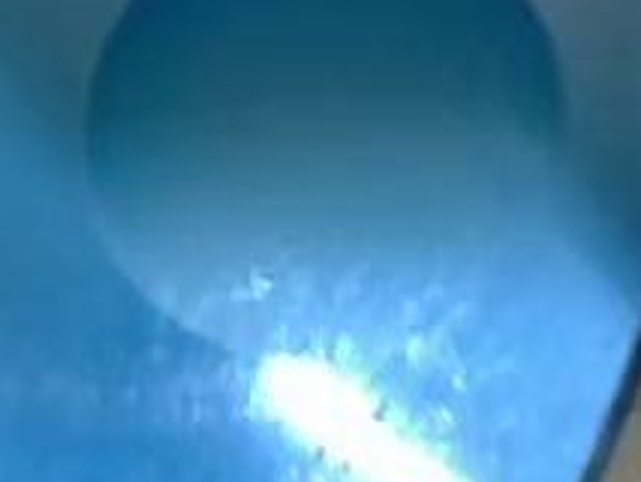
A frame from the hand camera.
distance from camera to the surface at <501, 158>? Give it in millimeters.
Its depth is about 98 mm.
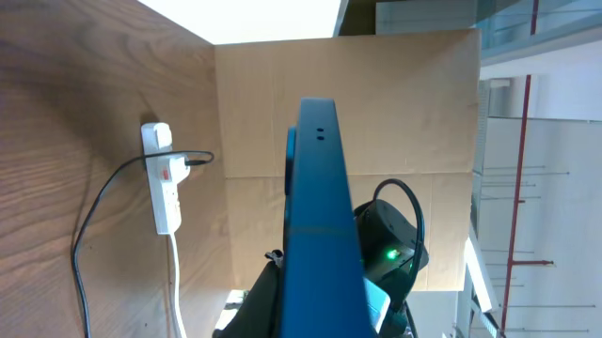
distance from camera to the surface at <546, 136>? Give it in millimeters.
Its depth is about 2859 mm.
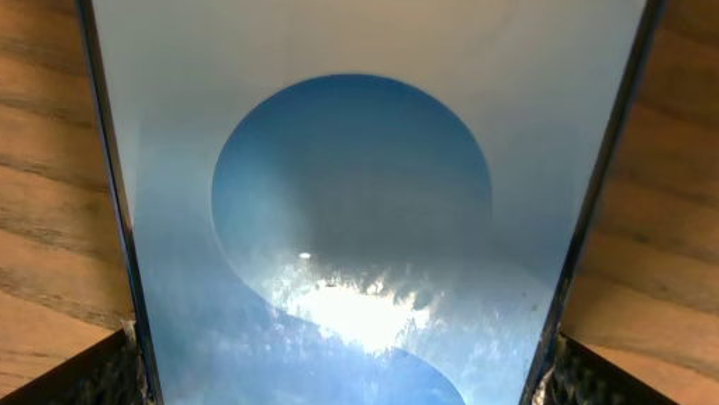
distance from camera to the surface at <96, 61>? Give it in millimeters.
Its depth is about 65 mm.
